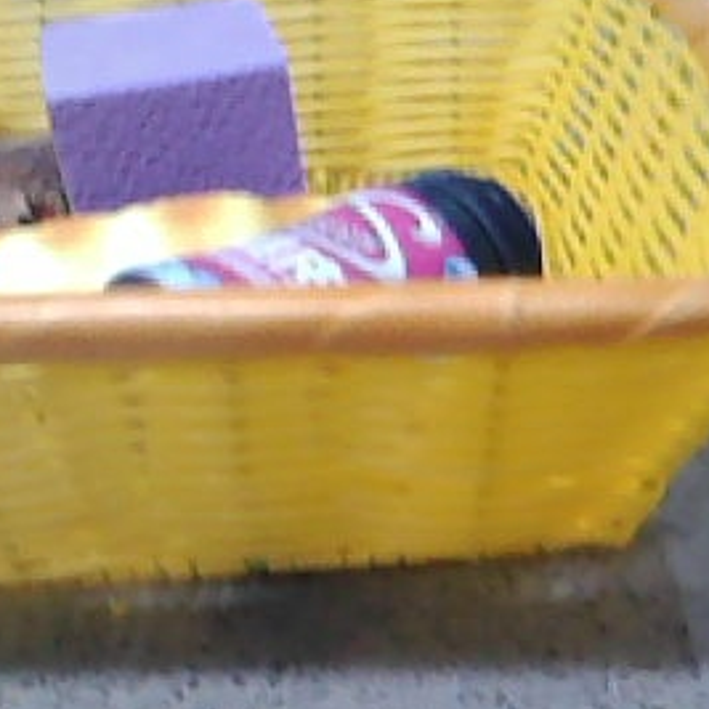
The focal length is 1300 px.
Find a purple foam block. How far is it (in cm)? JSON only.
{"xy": [165, 99], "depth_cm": 31.3}
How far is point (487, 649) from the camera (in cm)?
22.9
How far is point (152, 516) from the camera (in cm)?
21.7
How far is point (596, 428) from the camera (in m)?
0.20
